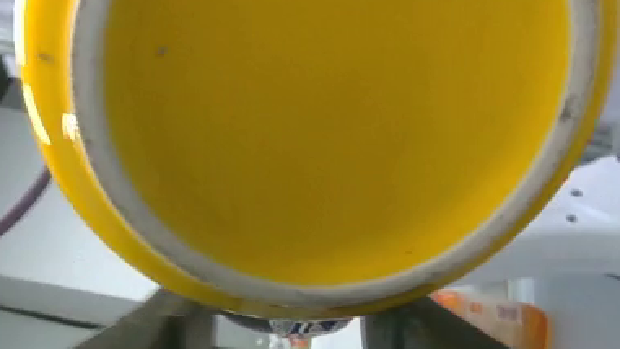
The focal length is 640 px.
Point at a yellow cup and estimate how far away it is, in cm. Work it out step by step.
Position in the image: (316, 36)
Opposite edges: (18, 56), (614, 56)
Apparent size = 614 − 18 = 596 px
Physical size ≈ 8.1 cm
Distance from the camera = focal length × physical size ÷ apparent size = 640 × 8.1 ÷ 596 = 8.7 cm
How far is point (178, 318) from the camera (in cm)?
10.1
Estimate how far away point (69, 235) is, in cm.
271.1
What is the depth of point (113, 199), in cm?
8.5
